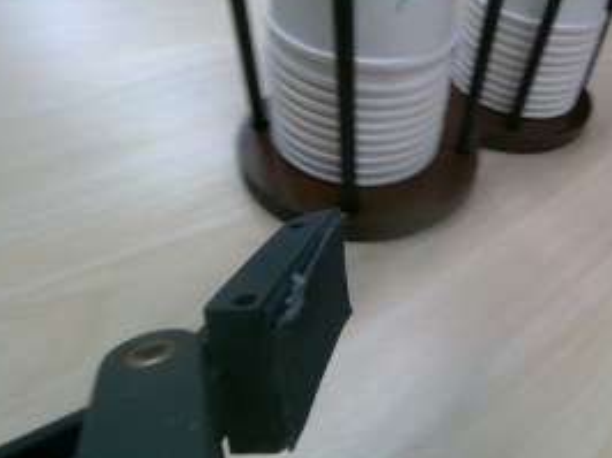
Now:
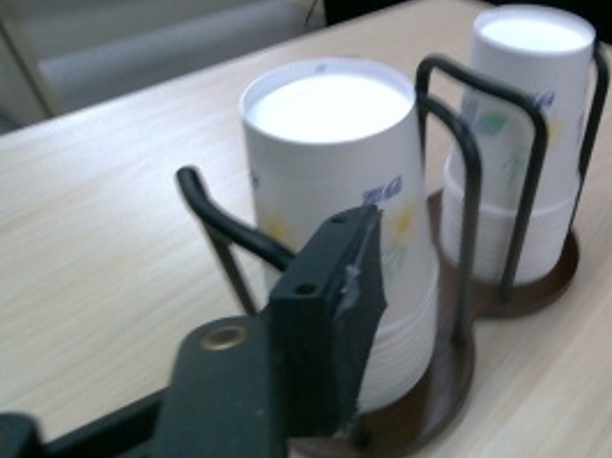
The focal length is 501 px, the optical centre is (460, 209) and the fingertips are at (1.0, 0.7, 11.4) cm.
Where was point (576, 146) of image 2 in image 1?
out of view
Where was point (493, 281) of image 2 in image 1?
[502, 109]
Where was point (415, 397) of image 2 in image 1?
[414, 184]
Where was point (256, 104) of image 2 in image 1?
out of view
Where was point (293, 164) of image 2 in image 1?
out of view
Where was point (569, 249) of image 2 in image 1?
[582, 104]
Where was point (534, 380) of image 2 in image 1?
[536, 203]
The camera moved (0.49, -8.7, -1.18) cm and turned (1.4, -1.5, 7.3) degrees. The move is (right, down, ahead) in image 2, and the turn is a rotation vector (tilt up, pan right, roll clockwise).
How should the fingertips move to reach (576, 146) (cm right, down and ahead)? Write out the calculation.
In image 1: out of view, so can't triangulate
Depth by eye: about 23.9 cm
Right of the camera = (x - centre x) * depth / focal length = (576 - 460) * 23.9 / 501 = 5.5 cm
Down from the camera = (y - centre y) * depth / focal length = (146 - 209) * 23.9 / 501 = -3.0 cm
Offset = (right, down, depth) - fingertips = (5.5, -3.0, 23.9) - (1.0, 0.7, 11.4) = (4.5, -3.7, 12.5) cm
Between the fingers? no
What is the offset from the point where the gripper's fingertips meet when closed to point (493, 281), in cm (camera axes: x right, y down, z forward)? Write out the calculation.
In image 1: (502, 109)
Lens distortion: small
Corrected for the turn = (502, 109) rotated by (-1.4, 1.5, -7.3) degrees = (503, 116)
Shift in y = 116 - 281 = -165 px
Pixels from centre = 116 - 209 = -93 px
Depth = (focal length * move down - pixels from centre * move ahead) / shift = (501 * (-8.7) - (-93) * (-1.18)) / (-165) = (-4358.7 - 109.74) / (-165) = -4468.44 / (-165) = 27.1 cm
Right of the camera = (x - centre x) * depth / focal length = (493 - 460) * 27.1 / 501 = 1.8 cm
Down from the camera = (y - centre y) * depth / focal length = (281 - 209) * 27.1 / 501 = 3.9 cm
Offset = (right, down, depth) - fingertips = (1.8, 3.9, 27.1) - (1.0, 0.7, 11.4) = (0.8, 3.2, 15.7) cm
Between the fingers? no
